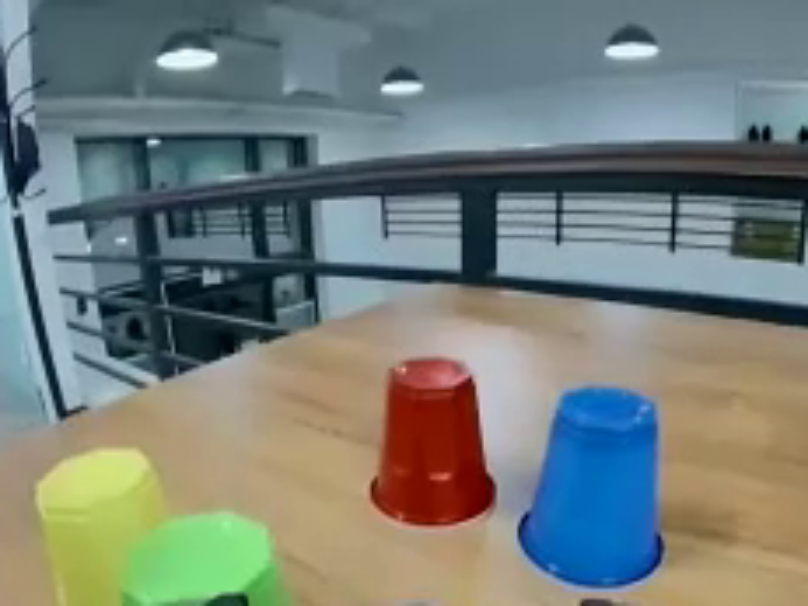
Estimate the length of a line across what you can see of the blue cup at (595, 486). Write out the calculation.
Actual size ≈ 5.4 cm
Endpoints: (536, 486), (655, 486)
Size in the image = 655 - 536 = 119 px
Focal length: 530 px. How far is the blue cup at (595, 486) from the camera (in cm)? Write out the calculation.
Distance from the camera = focal length · actual size / size in the image = 530 · 5.4 / 119 = 24.1 cm
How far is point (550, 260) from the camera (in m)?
6.396
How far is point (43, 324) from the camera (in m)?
2.004
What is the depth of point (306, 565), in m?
0.254
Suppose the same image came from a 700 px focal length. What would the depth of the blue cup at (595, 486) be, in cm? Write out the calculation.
Distance from the camera = focal length · actual size / size in the image = 700 · 5.4 / 119 = 31.8 cm
